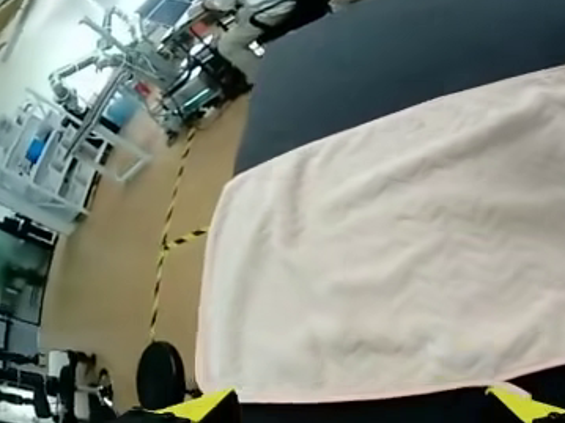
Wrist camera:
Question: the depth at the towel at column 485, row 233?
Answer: about 0.265 m

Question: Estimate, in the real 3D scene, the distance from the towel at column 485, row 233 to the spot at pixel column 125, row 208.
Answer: about 3.020 m

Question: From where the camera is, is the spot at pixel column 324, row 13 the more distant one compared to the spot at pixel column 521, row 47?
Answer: yes

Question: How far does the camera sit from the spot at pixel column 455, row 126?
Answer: about 0.340 m

